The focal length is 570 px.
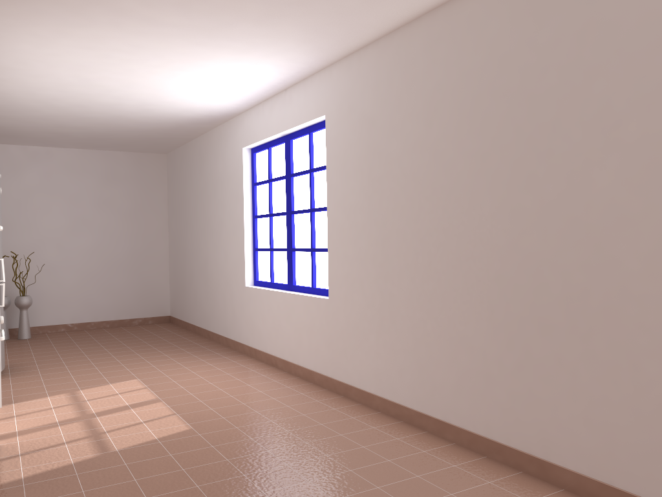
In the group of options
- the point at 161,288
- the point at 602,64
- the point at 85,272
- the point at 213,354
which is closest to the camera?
the point at 602,64

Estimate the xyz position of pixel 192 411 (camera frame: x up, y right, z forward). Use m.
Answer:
(-1.13, -0.95, 3.96)

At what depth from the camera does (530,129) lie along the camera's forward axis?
276cm

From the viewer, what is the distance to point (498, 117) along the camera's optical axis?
9.65 ft

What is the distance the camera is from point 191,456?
10.3ft

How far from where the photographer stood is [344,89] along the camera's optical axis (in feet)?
13.8

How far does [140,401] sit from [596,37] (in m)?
3.72

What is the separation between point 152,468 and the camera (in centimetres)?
297

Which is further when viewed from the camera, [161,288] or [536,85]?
[161,288]

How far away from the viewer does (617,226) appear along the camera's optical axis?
2.39 meters

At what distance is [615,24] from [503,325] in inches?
57.7

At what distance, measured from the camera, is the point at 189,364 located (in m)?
5.54

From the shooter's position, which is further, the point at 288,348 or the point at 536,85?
the point at 288,348

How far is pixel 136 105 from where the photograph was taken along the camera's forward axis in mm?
5496

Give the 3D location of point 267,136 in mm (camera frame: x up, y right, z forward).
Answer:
(1056, -600, 5400)

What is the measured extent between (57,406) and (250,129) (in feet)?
10.0

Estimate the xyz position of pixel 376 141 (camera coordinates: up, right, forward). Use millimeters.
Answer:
(722, 308, 3870)

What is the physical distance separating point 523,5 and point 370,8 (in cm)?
91

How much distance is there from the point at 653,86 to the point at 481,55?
99cm

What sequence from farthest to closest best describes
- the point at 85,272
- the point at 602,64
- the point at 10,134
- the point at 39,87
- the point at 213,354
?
the point at 85,272 > the point at 10,134 > the point at 213,354 > the point at 39,87 > the point at 602,64

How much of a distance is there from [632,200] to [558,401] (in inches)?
38.6

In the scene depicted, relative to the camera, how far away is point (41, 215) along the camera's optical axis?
767 centimetres

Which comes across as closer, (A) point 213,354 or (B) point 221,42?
(B) point 221,42
